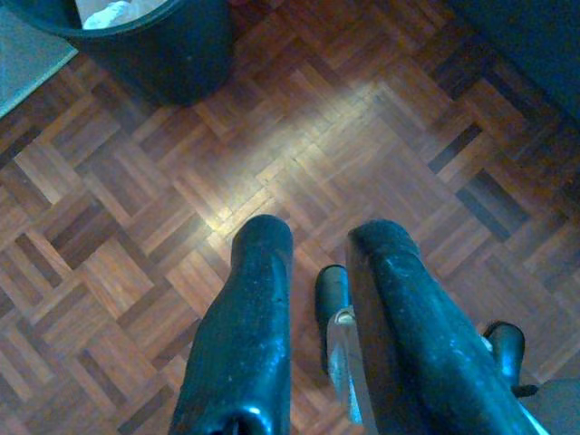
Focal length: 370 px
Depth to the spot at (92, 23), please.
(a) 53.7 cm
(b) 92.3 cm
(c) 158.5 cm
Answer: (a) 53.7 cm
Let me know whether the spot at (176, 340) is farther from the camera than 100 cm.
(a) Yes
(b) No
Answer: (b) No
Range to the spot at (99, 389)?
(a) 65.5 cm
(b) 33.5 cm
Answer: (a) 65.5 cm
Tell me the distance from the viewpoint to the spot at (504, 120).
(a) 600.5 cm
(b) 138.0 cm
(c) 66.1 cm
(d) 287.8 cm
Answer: (c) 66.1 cm
